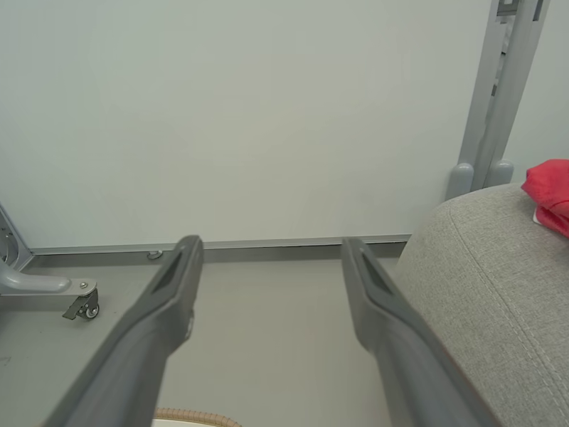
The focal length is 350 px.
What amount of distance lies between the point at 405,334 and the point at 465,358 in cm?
25.7

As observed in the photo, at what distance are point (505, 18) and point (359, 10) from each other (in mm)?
216

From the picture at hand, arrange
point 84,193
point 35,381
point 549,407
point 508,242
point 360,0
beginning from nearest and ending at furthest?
1. point 549,407
2. point 508,242
3. point 360,0
4. point 35,381
5. point 84,193

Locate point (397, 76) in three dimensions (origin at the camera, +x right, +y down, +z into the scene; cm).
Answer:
(18.1, -21.9, 57.4)

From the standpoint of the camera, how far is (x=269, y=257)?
83.5 cm

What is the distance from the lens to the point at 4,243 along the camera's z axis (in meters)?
0.738

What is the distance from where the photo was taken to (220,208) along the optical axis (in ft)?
2.352

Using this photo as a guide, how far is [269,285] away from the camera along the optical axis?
757 mm

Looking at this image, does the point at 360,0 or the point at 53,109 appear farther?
the point at 53,109

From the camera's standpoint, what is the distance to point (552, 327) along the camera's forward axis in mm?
249

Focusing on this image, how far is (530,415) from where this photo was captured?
0.737 ft

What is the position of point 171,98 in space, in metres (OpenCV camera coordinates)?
(-0.197, -0.199, 0.593)

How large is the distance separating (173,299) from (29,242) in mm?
903

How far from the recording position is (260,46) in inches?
21.63

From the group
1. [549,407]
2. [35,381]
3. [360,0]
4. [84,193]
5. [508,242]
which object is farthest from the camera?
[84,193]

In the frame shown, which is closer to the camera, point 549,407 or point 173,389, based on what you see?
point 549,407

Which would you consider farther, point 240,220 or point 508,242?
point 240,220

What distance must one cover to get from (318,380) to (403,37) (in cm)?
55.5

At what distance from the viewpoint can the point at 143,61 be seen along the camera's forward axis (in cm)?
55.9

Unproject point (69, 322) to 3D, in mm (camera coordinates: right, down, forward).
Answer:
(-457, 233, 701)

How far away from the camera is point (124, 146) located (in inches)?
25.32

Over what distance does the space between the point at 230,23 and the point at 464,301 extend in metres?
0.489

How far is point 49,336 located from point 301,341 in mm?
515
